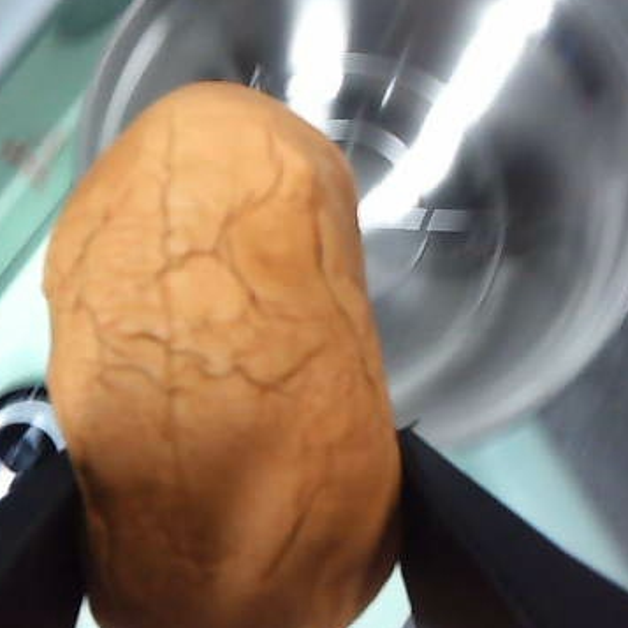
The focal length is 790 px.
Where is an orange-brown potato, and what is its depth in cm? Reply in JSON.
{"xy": [217, 382], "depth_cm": 10.0}
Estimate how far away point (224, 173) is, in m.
0.110
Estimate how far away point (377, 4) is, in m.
0.243
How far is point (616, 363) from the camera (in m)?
0.345
